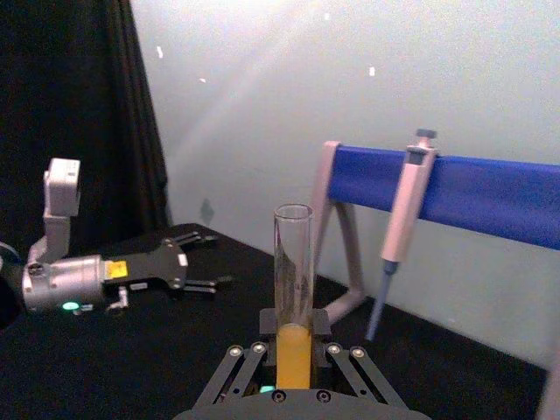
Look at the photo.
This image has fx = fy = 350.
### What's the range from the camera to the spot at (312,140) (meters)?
That's 0.604 m.

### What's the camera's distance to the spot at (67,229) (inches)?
The depth is 13.4 in.

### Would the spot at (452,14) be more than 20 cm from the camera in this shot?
yes

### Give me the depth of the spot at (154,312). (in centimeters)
Roughly 55.7 cm.

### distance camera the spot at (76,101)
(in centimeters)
Somewhere near 89.2 cm.

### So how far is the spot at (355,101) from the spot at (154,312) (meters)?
My estimate is 0.462 m.

